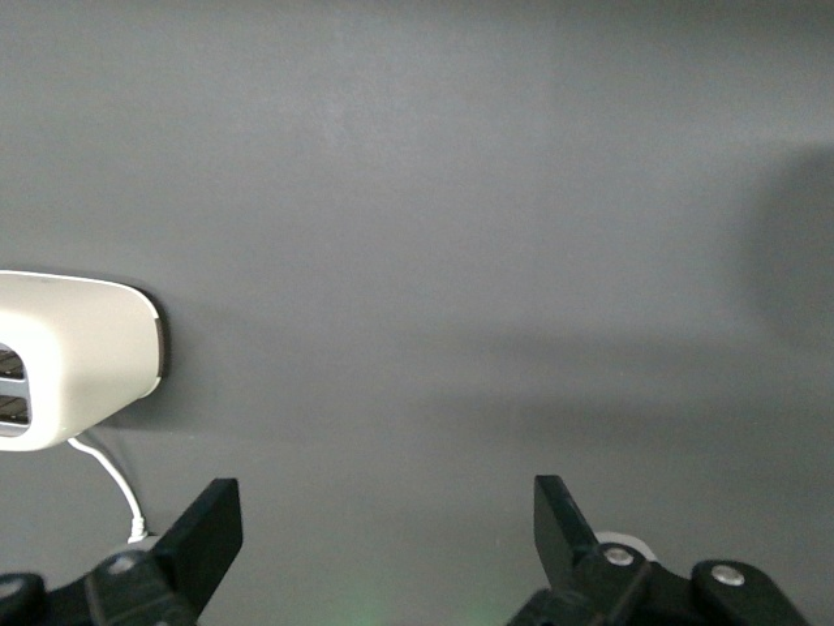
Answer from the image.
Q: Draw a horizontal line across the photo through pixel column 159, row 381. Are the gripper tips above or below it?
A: below
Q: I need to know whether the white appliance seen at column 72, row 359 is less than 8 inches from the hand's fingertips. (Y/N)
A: N
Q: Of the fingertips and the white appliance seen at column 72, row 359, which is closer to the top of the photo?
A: the white appliance seen at column 72, row 359
